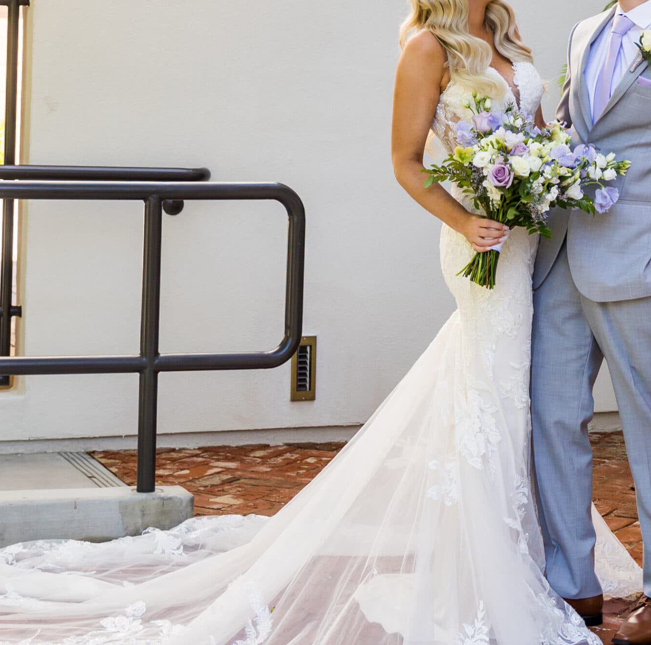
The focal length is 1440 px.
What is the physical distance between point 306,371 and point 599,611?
8.61 ft

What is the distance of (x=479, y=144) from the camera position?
3.84 m

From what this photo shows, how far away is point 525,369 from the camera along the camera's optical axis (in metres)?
4.10

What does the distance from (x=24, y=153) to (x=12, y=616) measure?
2.65 meters

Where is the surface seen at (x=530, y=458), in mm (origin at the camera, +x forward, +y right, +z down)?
(4145, 592, 392)

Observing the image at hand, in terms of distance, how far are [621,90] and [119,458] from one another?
10.00 ft

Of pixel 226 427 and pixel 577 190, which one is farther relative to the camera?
pixel 226 427

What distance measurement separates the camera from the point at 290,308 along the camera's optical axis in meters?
4.98

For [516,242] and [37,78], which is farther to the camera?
[37,78]

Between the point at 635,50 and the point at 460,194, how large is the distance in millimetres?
642

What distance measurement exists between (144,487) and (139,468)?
82mm

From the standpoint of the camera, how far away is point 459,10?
4.08 m

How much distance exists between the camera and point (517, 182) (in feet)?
12.6

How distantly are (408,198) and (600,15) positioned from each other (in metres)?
2.60

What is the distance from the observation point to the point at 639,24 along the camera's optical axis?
399 centimetres

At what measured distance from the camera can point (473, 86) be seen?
13.3 feet

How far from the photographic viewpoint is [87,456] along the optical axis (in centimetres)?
605

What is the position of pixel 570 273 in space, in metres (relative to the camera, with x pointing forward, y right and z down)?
(4.11, 0.70, -0.14)

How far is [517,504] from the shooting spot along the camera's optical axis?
3.97m

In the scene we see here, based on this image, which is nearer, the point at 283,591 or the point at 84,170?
the point at 283,591

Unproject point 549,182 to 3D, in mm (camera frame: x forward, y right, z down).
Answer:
(3781, 592, -370)
